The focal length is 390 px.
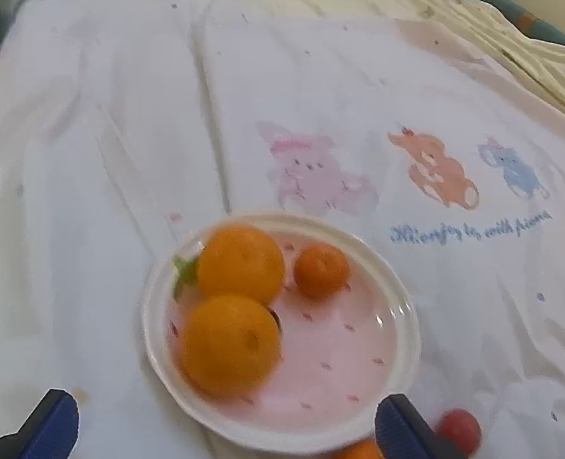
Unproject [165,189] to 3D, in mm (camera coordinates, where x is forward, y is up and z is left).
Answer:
(340, 37, 104)

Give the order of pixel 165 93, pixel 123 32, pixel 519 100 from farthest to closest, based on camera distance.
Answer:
1. pixel 519 100
2. pixel 123 32
3. pixel 165 93

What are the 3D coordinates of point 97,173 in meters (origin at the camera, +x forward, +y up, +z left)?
(0.329, 0.056, 0.166)

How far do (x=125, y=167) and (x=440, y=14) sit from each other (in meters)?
1.089

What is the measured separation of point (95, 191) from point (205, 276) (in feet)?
0.465

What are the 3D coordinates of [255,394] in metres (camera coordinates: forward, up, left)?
(0.239, -0.107, 0.016)

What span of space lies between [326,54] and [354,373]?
1.745ft

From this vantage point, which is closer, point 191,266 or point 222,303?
point 222,303

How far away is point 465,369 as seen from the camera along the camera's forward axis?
0.916ft

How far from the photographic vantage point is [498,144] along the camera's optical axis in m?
0.542

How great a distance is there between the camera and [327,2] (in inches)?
35.23

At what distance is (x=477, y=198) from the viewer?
43.6cm

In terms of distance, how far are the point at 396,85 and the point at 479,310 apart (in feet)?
1.324

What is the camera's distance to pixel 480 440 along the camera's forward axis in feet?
0.779

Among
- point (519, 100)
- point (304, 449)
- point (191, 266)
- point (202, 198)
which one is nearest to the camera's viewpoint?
point (304, 449)

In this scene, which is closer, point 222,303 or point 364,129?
point 222,303

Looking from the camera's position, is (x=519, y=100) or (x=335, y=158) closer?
(x=335, y=158)

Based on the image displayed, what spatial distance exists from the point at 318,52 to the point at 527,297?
19.17 inches

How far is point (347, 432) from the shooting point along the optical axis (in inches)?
8.35

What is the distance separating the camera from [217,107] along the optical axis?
0.436 m

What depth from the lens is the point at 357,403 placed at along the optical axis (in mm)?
240

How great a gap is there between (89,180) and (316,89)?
340 millimetres

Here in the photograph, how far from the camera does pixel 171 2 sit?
0.647m
